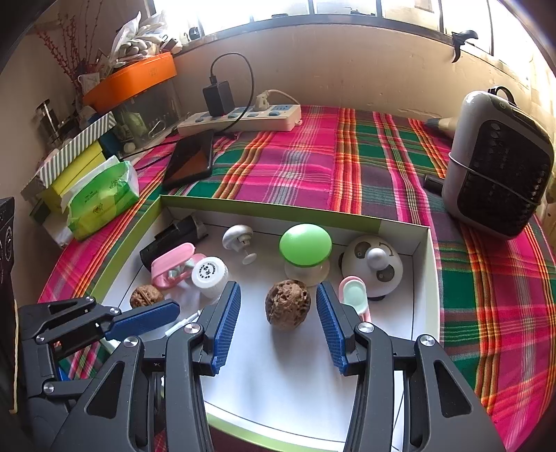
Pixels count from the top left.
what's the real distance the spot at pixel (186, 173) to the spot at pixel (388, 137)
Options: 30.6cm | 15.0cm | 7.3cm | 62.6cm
30.6cm
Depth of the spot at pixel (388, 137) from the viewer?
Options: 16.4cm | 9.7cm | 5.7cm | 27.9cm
27.9cm
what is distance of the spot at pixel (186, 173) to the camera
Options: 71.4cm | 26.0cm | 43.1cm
26.0cm
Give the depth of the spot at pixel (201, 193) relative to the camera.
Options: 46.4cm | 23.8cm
23.8cm
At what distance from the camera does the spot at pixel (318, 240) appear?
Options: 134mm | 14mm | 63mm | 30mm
134mm
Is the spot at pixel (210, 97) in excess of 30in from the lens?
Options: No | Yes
No
